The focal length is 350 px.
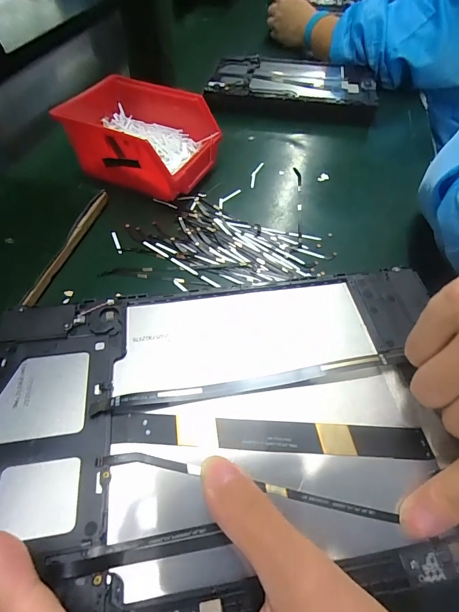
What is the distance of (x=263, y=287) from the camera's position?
20.7cm

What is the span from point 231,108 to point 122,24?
0.429 meters

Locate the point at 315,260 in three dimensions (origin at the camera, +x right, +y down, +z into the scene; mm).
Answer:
(82, -44, 331)

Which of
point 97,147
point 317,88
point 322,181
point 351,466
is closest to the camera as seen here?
point 351,466

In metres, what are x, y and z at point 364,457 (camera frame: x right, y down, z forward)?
(0.060, 0.067, 0.154)

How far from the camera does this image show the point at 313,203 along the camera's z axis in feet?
1.259

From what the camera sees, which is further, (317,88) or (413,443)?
(317,88)

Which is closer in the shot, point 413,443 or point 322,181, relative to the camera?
point 413,443

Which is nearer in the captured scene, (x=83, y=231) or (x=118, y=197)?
(x=83, y=231)

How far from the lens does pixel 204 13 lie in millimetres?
762

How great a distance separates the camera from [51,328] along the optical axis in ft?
0.602

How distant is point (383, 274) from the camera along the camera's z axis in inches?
8.42

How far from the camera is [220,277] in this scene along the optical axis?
31.4 centimetres

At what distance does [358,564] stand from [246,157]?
41.7 centimetres

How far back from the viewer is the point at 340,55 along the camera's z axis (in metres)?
0.540

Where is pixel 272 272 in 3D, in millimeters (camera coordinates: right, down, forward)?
(39, -31, 319)

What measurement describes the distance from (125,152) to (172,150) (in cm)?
5.7

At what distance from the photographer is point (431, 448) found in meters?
0.158

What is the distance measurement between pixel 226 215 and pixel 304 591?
0.320 m

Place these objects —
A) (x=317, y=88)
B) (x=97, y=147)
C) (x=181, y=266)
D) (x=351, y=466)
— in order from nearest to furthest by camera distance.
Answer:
(x=351, y=466) → (x=181, y=266) → (x=97, y=147) → (x=317, y=88)

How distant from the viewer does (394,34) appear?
48.7 centimetres

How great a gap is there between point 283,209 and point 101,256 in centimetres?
19.4

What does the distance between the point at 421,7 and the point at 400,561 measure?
2.091 ft
